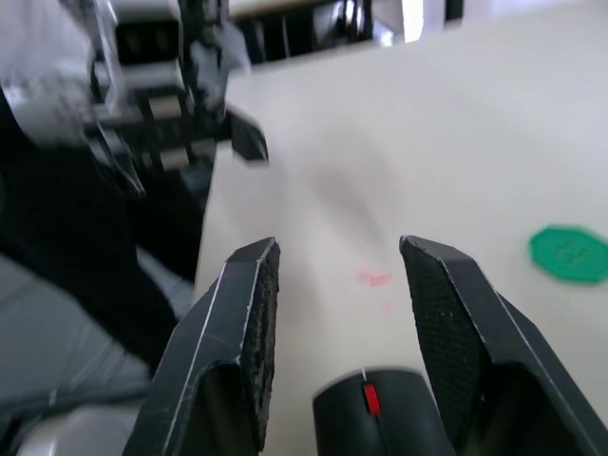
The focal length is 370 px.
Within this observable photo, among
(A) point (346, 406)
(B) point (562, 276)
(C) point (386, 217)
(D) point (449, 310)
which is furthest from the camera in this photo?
(C) point (386, 217)

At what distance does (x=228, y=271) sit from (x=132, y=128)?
0.217 meters

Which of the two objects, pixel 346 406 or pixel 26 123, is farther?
pixel 26 123

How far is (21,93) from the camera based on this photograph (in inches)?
12.72

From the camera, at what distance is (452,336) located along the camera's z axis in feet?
0.222

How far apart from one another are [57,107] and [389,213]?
30.5cm

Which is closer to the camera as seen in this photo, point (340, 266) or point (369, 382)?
point (369, 382)

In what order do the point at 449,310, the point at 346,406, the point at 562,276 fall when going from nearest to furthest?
the point at 449,310 < the point at 346,406 < the point at 562,276

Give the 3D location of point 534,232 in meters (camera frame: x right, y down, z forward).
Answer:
(0.162, 0.005, 0.256)

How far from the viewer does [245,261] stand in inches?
2.95

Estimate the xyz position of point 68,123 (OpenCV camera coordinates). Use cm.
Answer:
(-21.1, -9.3, 33.4)

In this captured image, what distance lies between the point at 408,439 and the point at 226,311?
0.132 metres

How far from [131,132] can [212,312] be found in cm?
22.5

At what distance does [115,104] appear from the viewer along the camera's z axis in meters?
0.245

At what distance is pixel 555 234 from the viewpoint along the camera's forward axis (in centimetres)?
24.5

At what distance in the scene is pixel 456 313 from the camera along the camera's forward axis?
0.066 meters

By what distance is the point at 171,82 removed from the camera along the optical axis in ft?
0.828

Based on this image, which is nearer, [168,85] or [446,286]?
[446,286]

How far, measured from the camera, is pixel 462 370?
65mm

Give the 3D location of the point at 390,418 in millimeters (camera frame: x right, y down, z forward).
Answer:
(40, 86, 164)

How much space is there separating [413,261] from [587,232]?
223mm

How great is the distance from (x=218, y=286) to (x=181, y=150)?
225 millimetres

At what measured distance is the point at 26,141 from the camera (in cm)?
34.8
